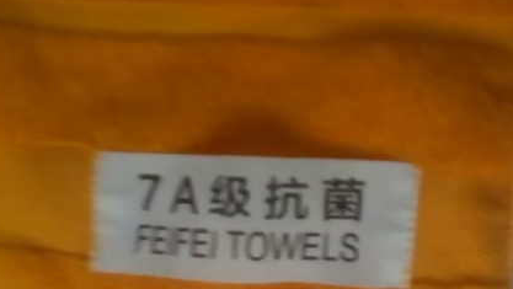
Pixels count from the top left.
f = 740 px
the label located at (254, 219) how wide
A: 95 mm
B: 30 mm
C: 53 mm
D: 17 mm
B
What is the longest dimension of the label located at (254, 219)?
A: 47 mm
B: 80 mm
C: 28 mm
B
